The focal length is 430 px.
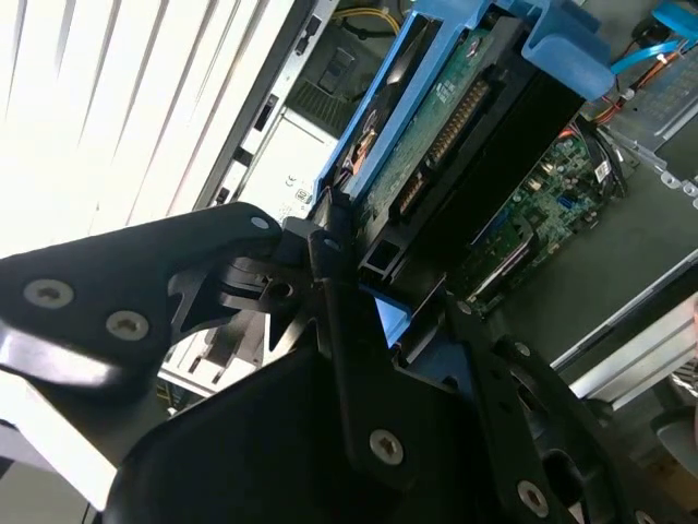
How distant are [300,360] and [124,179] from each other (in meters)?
0.509

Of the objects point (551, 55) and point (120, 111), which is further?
point (120, 111)

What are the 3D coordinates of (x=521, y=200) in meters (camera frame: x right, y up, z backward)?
(0.189, 0.064, -0.466)

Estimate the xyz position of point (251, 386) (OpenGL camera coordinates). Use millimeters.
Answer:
(-16, -21, -71)

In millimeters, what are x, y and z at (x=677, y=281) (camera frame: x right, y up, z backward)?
(255, -16, -330)

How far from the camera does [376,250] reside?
0.119 metres

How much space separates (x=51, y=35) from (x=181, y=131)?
0.489 feet

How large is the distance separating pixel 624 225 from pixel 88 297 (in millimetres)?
471

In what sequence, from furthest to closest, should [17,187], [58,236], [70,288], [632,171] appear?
[58,236] > [17,187] > [632,171] > [70,288]

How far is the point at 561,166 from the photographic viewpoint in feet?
1.434

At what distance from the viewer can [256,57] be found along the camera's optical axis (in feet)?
0.880

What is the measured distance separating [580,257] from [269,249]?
1.430 feet

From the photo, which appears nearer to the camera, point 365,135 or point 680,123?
point 365,135

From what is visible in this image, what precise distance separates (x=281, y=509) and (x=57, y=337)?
1.55 inches

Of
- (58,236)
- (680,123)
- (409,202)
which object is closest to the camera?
(409,202)

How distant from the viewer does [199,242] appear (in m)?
0.093

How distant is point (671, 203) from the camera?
1.248ft

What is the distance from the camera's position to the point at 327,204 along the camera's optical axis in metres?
0.148

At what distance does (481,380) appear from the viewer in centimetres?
8.9

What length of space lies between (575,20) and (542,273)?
447 mm

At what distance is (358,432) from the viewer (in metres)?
0.065

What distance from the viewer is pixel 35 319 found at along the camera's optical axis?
0.062 meters

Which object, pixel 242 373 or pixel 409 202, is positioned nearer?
pixel 409 202
